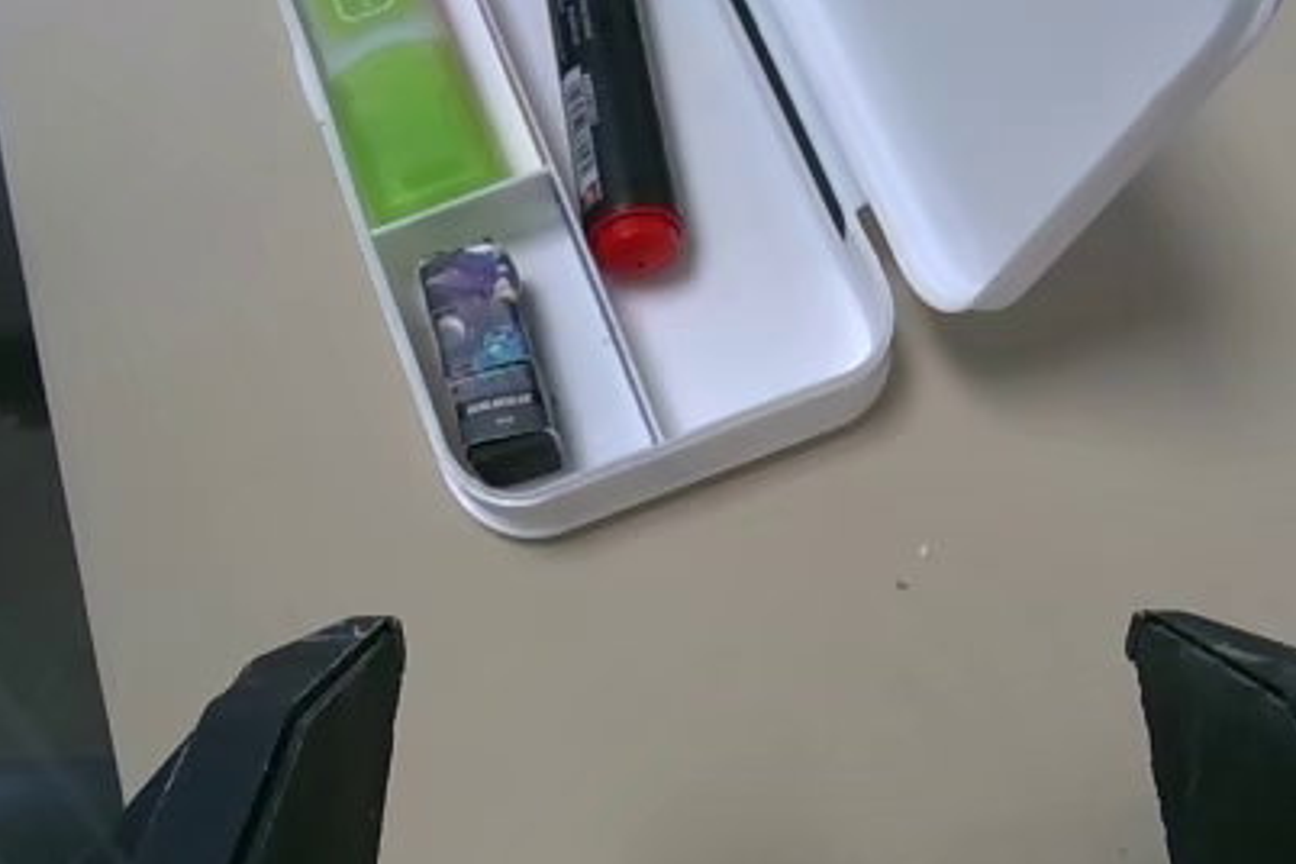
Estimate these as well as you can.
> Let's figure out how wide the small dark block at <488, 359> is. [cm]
1.7 cm
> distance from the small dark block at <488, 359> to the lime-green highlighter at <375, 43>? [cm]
7.4 cm
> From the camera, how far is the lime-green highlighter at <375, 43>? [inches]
9.8 in
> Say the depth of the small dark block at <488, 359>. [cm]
22.7 cm
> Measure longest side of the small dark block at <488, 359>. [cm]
4.5 cm
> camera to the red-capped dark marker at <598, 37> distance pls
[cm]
24.2 cm
